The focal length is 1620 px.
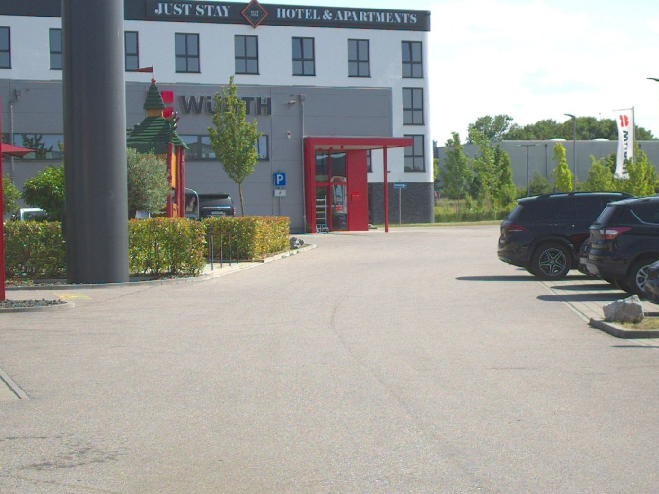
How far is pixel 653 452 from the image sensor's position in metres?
10.6

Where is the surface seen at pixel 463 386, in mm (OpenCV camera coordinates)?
(1199, 1242, 14523)

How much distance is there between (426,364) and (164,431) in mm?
5446

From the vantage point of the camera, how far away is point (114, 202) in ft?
102

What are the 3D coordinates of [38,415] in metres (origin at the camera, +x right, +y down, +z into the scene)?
(-2.25, 1.30, 12.55)

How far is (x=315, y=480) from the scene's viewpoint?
9.41 m

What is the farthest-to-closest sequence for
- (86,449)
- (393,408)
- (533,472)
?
(393,408) → (86,449) → (533,472)

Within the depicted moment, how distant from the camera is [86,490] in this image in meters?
9.09

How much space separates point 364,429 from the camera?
38.2 feet

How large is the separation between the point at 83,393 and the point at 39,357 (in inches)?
140

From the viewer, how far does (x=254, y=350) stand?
1818 centimetres

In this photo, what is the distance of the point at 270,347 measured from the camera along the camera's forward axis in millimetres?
18482

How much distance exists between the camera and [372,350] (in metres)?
18.2

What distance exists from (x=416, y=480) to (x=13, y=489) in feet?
7.56

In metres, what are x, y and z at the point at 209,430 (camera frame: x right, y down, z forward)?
(-0.86, 1.31, 11.60)

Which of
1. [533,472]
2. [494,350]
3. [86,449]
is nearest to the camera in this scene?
[533,472]

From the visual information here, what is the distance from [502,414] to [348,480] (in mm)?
3305

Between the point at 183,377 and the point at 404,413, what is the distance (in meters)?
3.34

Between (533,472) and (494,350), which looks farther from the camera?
(494,350)

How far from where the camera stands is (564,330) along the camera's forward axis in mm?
20870

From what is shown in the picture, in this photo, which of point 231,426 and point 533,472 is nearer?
point 533,472

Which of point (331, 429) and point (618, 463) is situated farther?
point (331, 429)

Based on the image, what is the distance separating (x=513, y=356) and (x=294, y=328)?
14.4 feet
